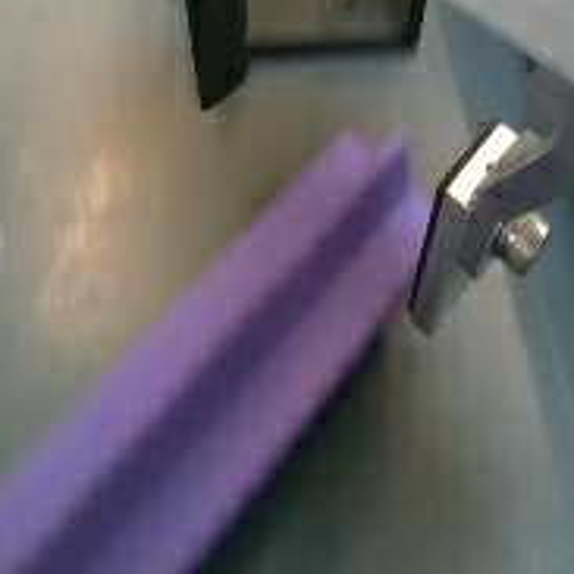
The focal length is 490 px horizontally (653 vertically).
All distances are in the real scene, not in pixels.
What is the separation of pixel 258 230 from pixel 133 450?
58 millimetres

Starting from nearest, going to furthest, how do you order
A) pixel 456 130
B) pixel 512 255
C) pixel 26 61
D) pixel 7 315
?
1. pixel 512 255
2. pixel 7 315
3. pixel 456 130
4. pixel 26 61

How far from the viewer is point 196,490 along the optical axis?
114 millimetres

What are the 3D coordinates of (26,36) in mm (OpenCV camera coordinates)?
(-122, -89, 227)

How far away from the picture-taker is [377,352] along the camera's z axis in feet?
0.517

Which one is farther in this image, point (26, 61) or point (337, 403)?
point (26, 61)

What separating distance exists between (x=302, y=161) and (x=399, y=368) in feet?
0.240

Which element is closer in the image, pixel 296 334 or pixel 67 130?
pixel 296 334

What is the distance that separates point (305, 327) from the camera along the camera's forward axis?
0.130 meters

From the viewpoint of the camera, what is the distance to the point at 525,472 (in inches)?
5.55

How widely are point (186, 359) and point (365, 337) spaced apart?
47 millimetres

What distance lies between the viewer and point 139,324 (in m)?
0.164

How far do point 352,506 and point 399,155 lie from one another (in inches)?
2.99

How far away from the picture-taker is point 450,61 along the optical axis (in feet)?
0.700

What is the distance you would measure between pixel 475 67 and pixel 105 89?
16.2 centimetres

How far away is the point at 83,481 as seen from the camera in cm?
10.4

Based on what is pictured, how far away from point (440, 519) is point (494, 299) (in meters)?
0.060

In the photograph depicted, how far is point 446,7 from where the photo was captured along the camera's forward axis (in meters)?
0.229

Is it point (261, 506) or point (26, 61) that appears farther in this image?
point (26, 61)

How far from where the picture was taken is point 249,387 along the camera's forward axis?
0.123 meters

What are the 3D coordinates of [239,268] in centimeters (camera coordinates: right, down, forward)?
(-1.3, -0.4, 13.6)

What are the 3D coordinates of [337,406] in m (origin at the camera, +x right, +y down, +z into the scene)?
(0.015, 0.027, 0.151)

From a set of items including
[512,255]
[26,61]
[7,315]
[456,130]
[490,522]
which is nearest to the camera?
[512,255]
